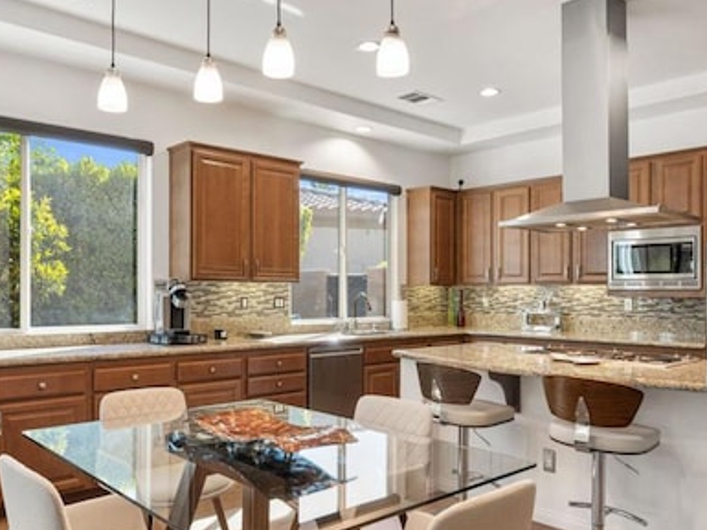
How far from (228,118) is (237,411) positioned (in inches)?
121

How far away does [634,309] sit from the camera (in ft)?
19.3

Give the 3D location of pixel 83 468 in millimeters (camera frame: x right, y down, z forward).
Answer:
(-884, 667, 1971)

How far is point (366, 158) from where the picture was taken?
253 inches

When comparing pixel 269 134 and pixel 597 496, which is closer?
pixel 597 496

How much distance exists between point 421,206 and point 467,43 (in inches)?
95.0

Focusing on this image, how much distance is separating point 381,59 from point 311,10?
181 centimetres

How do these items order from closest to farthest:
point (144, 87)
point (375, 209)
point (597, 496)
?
point (597, 496)
point (144, 87)
point (375, 209)

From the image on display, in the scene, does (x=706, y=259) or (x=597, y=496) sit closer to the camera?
(x=597, y=496)

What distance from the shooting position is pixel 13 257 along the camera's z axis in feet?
13.3

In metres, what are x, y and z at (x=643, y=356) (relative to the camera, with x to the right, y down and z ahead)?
(2.01, 0.65, 4.56)

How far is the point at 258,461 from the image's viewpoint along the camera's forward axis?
6.61ft

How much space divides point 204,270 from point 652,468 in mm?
3107

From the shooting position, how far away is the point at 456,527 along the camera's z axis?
4.62ft

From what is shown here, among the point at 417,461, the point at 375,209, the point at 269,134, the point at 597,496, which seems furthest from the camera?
the point at 375,209

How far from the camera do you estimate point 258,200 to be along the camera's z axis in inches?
198

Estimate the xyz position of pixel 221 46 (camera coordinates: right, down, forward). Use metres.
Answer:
(-0.91, -1.49, 4.34)

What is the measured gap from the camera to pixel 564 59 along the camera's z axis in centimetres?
387

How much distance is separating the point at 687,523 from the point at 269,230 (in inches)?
133

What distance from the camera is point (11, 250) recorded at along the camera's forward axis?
4.05 metres

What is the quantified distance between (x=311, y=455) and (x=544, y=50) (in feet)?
11.8

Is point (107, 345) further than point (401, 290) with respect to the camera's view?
No

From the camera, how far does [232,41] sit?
425 cm
